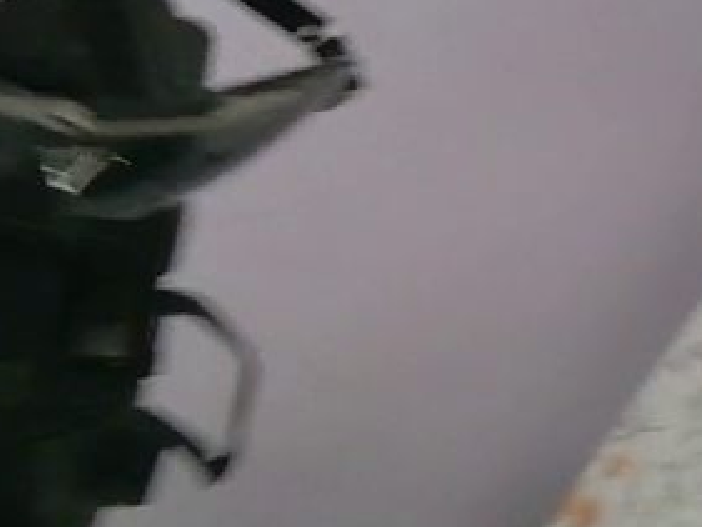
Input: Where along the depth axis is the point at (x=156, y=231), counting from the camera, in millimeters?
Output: About 227 millimeters.
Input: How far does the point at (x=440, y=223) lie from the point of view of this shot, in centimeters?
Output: About 72.9 centimeters.
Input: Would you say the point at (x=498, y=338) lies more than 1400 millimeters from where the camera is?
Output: No.
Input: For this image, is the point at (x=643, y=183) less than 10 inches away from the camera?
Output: No.
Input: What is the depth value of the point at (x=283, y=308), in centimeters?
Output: About 73.5 centimeters.
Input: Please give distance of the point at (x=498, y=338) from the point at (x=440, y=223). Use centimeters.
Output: About 9.5 centimeters.
